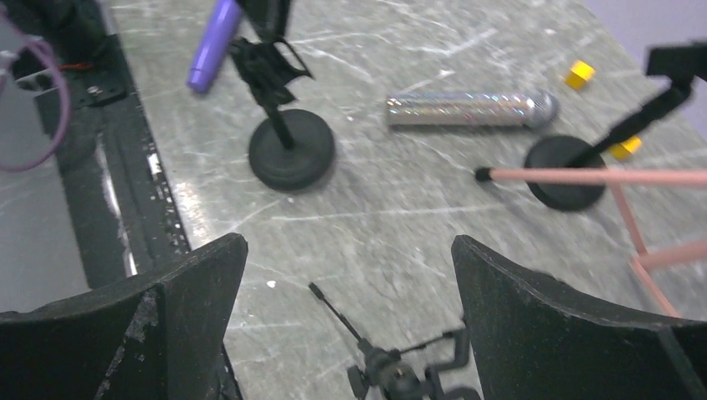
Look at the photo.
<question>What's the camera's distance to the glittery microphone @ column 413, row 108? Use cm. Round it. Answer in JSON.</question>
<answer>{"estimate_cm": 48}</answer>
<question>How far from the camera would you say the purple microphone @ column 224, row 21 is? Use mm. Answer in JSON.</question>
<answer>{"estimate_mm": 522}</answer>
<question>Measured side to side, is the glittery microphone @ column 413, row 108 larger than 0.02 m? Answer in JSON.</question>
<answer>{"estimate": true}</answer>
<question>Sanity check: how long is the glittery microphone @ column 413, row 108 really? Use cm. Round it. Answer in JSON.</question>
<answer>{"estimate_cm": 23}</answer>
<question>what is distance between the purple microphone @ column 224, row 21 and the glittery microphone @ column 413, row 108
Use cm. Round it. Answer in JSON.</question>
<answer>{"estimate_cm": 30}</answer>
